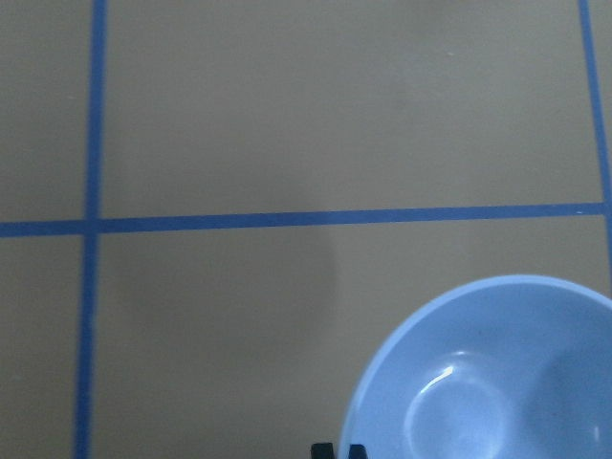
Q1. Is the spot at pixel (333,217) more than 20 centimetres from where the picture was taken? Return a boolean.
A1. true

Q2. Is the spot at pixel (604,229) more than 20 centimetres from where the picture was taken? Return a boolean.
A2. true

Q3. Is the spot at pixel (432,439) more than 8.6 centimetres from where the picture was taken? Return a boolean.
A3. true

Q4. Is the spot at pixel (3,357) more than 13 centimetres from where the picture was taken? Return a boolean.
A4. true

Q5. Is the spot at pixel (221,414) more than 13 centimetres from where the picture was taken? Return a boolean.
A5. true

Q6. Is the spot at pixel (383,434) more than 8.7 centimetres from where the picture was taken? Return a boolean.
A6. true

